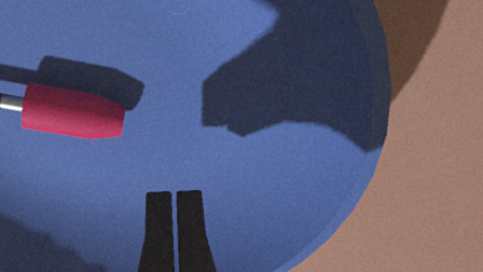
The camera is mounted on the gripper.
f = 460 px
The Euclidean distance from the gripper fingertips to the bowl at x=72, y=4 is 49mm.
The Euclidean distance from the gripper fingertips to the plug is 34mm.
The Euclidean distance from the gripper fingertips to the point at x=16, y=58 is 49mm.
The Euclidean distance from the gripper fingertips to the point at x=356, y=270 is 92mm.
